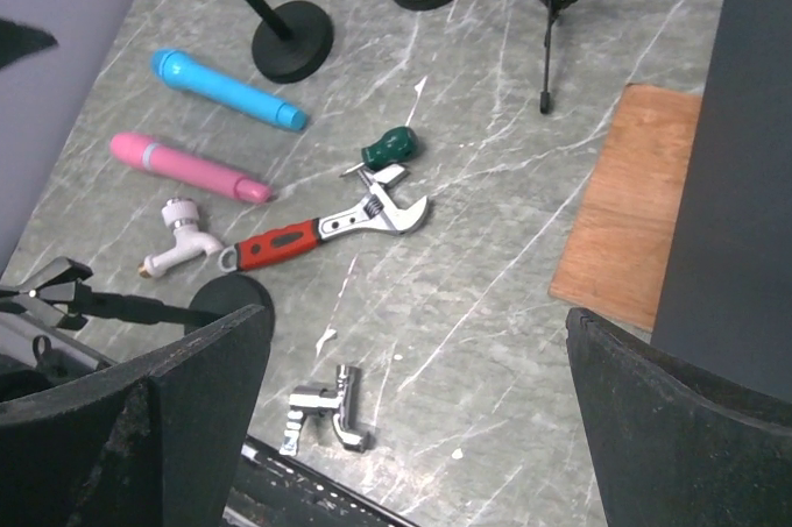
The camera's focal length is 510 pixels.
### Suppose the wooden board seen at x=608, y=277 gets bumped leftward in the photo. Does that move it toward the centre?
yes

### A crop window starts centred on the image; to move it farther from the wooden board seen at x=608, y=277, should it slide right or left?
left

